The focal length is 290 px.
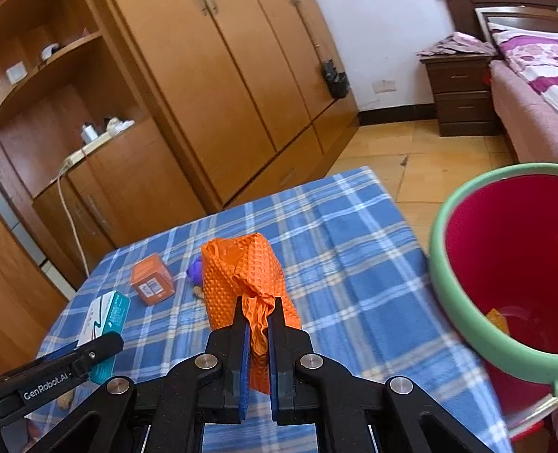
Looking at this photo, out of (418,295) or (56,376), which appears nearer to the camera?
(56,376)

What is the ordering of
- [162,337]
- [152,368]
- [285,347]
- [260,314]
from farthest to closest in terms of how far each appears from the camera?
[162,337] > [152,368] > [260,314] > [285,347]

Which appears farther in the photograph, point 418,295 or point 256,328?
point 418,295

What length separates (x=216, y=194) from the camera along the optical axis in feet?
3.304

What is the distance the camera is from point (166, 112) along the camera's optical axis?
32.38 inches

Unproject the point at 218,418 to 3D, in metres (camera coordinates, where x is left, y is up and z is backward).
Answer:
(0.016, -0.052, -0.064)

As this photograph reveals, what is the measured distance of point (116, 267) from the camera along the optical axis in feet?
1.596

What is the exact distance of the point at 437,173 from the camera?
51.72 inches

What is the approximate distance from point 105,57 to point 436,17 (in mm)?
1935

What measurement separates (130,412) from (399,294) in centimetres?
23.0

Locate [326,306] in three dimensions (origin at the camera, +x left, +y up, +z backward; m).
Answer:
(-0.045, -0.074, -0.256)

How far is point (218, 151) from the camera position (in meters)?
0.999

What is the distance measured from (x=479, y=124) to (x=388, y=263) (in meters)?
1.721

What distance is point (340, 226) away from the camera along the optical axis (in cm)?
34.3

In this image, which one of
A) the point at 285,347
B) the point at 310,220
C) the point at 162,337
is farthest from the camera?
the point at 310,220

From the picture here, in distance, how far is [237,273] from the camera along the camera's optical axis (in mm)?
116

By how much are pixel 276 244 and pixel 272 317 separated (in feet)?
0.859

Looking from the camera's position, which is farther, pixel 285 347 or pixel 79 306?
pixel 79 306

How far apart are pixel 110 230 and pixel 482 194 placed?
984 millimetres

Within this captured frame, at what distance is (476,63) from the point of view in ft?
3.772

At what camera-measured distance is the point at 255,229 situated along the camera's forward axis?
0.413 m

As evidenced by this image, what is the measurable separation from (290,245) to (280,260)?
1.01 inches

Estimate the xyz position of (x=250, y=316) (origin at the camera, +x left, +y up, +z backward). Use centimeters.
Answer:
(1.0, -3.3, -10.2)
